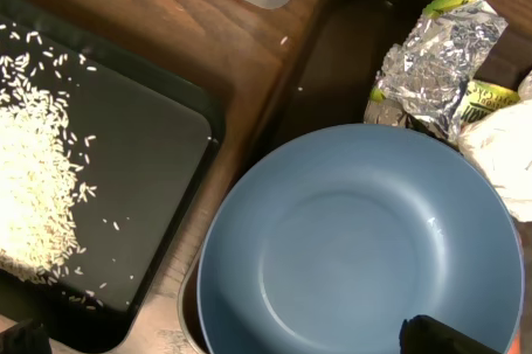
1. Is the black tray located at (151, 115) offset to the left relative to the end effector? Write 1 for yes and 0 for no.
1
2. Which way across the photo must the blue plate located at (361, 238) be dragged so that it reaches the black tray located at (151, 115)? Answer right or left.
left
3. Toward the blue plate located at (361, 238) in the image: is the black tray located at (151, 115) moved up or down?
down
